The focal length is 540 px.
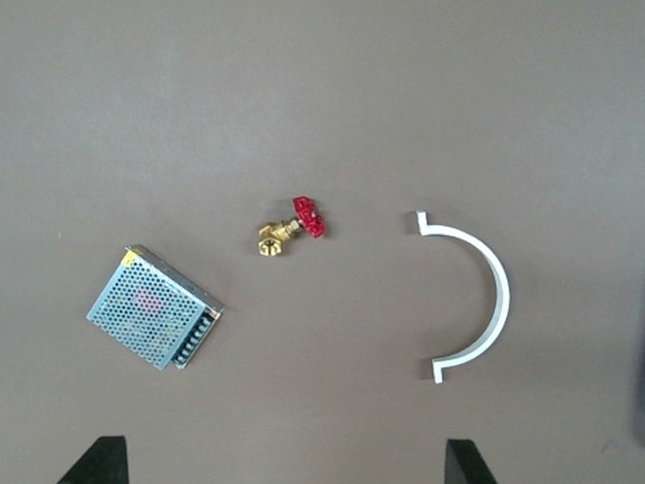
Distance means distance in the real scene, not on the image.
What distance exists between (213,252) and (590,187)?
1.436 feet

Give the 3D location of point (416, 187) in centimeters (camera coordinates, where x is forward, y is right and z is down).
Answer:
(61.9, 10.7, -6.2)

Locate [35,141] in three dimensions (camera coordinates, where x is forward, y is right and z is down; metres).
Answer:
(0.644, -0.344, -0.120)

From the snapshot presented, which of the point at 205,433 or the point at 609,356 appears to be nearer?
the point at 609,356

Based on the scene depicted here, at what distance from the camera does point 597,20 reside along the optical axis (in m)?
0.590

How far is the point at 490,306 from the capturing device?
62.5 centimetres

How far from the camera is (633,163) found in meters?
0.600

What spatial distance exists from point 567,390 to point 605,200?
0.735ft

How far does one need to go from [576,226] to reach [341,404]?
343mm

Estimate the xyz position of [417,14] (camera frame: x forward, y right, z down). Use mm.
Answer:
(602, 105, -250)

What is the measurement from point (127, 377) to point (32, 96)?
35.7 centimetres

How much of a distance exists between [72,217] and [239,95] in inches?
9.87

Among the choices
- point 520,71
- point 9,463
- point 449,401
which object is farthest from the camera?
point 9,463

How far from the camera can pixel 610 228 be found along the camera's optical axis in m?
0.608

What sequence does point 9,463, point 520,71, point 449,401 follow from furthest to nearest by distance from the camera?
1. point 9,463
2. point 449,401
3. point 520,71

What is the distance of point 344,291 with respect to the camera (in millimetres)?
636

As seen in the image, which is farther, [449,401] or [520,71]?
[449,401]

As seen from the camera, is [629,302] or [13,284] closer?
[629,302]

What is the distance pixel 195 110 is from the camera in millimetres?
628

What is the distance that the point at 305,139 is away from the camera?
0.623m

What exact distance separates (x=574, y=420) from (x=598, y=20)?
45.4 centimetres

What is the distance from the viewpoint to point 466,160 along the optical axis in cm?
61.2

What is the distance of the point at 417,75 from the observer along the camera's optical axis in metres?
0.608
